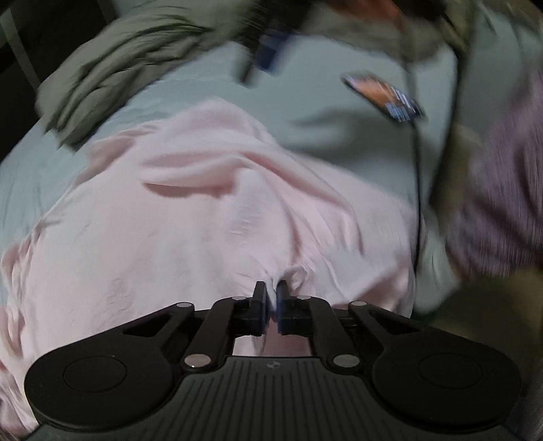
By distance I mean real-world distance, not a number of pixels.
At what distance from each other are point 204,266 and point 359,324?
163 mm

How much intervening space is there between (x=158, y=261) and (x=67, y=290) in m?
0.138

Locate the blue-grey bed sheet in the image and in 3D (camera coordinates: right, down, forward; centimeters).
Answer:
[339,111], at (10.3, -18.2, 35.7)

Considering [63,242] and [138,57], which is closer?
[63,242]

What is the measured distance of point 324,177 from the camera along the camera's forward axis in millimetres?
264

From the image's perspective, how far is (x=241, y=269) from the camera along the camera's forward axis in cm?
21.2

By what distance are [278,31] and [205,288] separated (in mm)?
233

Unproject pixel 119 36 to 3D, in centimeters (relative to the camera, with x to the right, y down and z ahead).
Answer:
(-46.5, -57.8, 49.5)

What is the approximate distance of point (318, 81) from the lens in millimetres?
428

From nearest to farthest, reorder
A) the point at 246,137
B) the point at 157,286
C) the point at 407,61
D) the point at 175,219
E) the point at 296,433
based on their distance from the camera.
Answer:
the point at 296,433
the point at 157,286
the point at 175,219
the point at 246,137
the point at 407,61

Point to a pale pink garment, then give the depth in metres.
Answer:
(189, 217), 0.247 metres

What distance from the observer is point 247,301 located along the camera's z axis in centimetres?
10.9

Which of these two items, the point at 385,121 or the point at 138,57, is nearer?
the point at 385,121

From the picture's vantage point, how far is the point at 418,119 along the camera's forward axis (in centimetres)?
33.3

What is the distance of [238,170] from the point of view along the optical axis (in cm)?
26.5

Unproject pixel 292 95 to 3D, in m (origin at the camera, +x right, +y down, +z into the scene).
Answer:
(0.034, -0.232, 0.403)

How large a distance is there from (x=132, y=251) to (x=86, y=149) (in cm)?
39.7

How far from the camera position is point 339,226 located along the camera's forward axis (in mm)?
221

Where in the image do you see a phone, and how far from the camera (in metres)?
[384,97], 0.369 metres

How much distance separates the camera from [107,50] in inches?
18.61
